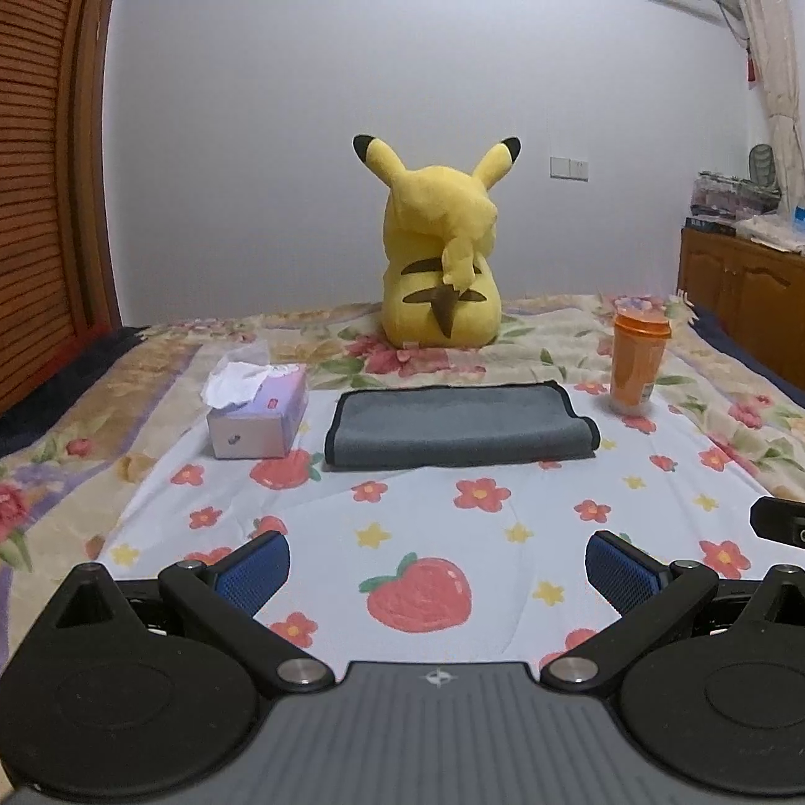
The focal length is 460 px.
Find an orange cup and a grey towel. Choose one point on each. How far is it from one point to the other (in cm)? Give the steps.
Orange cup: at (638, 363), depth ≈ 55.0 cm
Grey towel: at (459, 425), depth ≈ 52.3 cm
Gap in the image plane ≈ 24.6 cm
Depth gap = 55.0 − 52.3 = 2.7 cm
Distance = √(gap in the image plane² + depth gap²) = √(24.6² + 2.7²) = 24.7 cm
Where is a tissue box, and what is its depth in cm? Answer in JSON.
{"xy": [257, 412], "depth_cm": 46.1}
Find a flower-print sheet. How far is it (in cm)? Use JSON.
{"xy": [437, 533], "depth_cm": 38.2}
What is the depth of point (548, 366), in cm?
77.0
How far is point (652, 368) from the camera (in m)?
0.553
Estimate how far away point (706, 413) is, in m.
0.629
